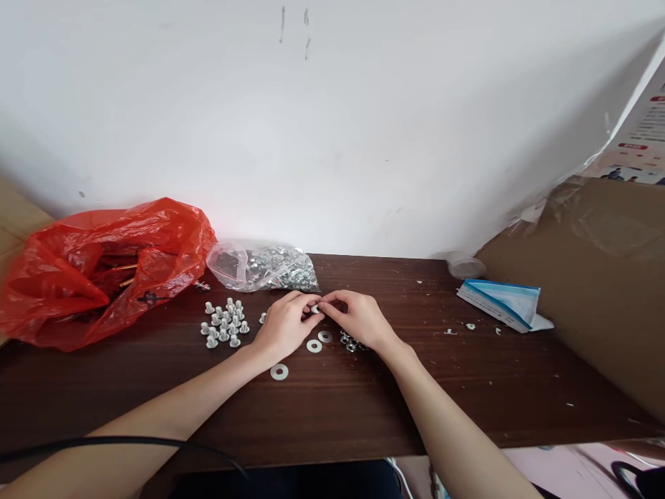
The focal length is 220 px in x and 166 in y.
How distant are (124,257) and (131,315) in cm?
19.8

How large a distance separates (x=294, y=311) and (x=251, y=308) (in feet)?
0.347

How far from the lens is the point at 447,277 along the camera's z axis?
0.544 meters

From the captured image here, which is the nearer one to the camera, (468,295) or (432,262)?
(468,295)

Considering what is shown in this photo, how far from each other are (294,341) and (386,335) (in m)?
0.111

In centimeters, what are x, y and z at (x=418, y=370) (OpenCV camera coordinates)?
(9.0, 17.3, 25.7)

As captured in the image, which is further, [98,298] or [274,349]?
[98,298]

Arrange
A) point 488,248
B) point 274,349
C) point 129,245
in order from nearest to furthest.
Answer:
point 274,349 < point 129,245 < point 488,248

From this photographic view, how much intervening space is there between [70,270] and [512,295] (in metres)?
0.678

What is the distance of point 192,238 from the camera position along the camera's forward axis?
29.8cm

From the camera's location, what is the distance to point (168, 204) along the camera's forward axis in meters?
0.291

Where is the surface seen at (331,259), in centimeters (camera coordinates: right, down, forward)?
(-0.6, 2.9, 50.7)

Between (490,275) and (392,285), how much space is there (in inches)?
10.37

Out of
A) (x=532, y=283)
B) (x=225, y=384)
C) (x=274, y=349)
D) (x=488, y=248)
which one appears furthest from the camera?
(x=488, y=248)

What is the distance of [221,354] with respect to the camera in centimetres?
27.7

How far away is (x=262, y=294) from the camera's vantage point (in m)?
0.371

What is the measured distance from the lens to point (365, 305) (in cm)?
30.1

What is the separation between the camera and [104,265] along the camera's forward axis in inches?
13.25

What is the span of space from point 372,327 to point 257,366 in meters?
0.145

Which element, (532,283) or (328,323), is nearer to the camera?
(328,323)

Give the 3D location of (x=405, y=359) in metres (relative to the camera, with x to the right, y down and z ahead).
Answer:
(0.078, 0.162, 0.262)

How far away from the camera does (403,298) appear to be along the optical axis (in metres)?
0.443

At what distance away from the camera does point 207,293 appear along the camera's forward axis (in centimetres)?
34.3
